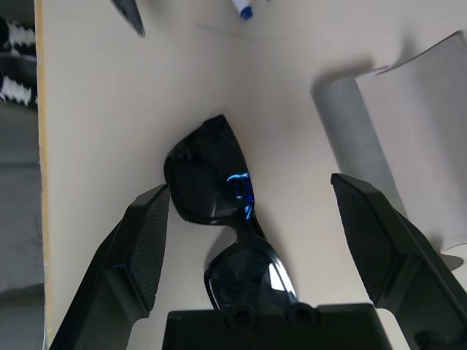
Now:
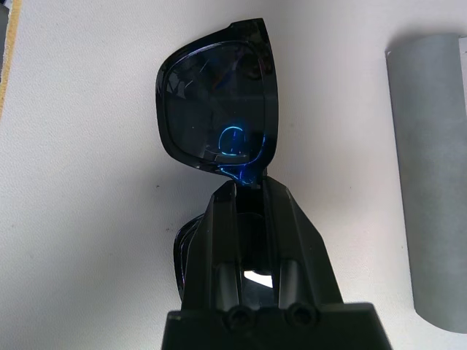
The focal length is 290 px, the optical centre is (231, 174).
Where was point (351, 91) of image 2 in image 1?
[289, 127]
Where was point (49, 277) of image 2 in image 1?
hidden
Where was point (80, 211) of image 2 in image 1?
hidden
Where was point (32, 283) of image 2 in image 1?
hidden
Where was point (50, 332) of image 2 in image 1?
out of view
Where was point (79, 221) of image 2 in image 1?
hidden
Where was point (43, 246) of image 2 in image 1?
hidden
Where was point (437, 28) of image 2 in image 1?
[346, 66]
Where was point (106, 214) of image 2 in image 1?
hidden
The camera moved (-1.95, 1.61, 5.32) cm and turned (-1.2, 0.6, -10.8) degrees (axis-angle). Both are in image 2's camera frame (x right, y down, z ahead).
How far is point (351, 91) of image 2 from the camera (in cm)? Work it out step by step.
In image 1: (289, 127)
Lens distortion: small
With the camera's turn undone = (289, 127) rotated by (1.2, -0.6, 10.8) degrees = (294, 132)
Parallax in x = 294 - 351 = -57 px
Pixels from centre = 294 - 231 = 63 px
Depth = (focal length × move right - pixels from centre × move ahead) / parallax = (290 × (-1.95) - 63 × 5.32) / (-57) = (-565.5 - 335.16) / (-57) = -900.66 / (-57) = 15.8 cm
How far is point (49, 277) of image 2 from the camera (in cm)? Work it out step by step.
In image 1: hidden, so can't triangulate
Depth by eye ≈ 13.3 cm
